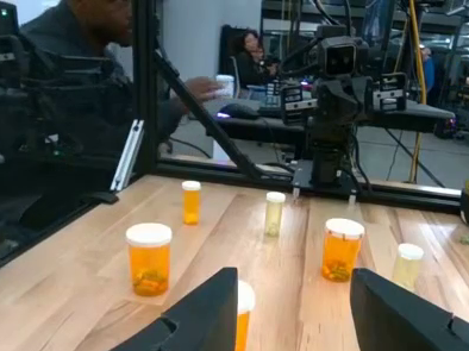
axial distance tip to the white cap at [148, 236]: 254 mm
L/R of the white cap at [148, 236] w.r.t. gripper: left
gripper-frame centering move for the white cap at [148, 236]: left by 126 mm, then down by 96 mm
